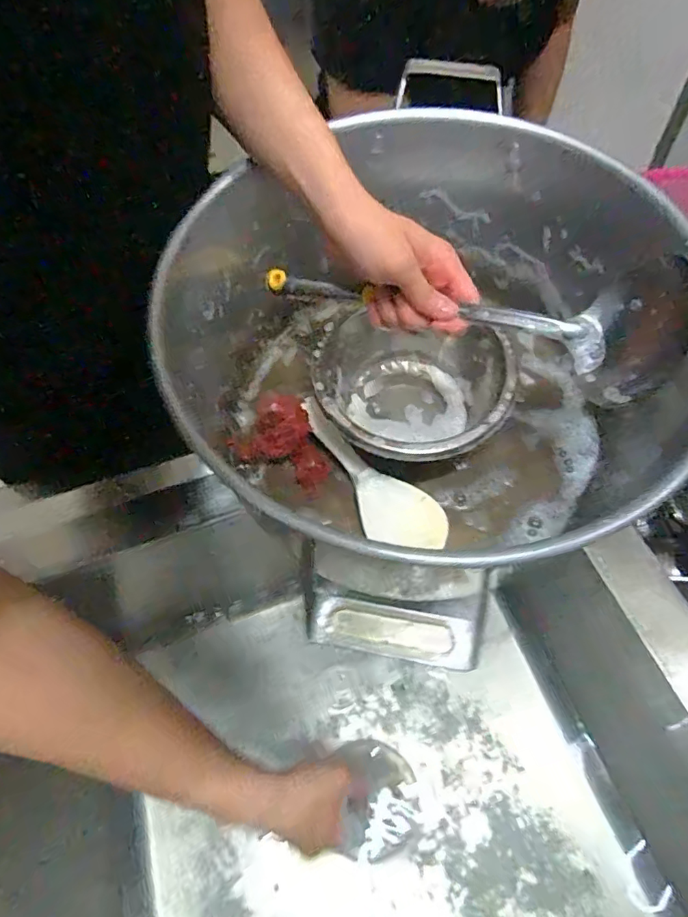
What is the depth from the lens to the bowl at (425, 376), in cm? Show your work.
Edge pixels: (311, 381), (516, 381)
True span across the line of sight ≈ 19.1 cm
Span in pixels = 516 − 311 = 205 px
Focal length ≈ 510 px
Depth = focal length × true span / span in pixels = 510 × 19.1 / 205 = 47.5 cm
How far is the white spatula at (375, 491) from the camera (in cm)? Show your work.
Edge pixels: (302, 405), (449, 529)
True span across the line of sight ≈ 17.4 cm
Span in pixels = √((449 − 302)² + (529 − 405)²) = 192 px
Depth = focal length × true span / span in pixels = 510 × 17.4 / 192 = 46.2 cm
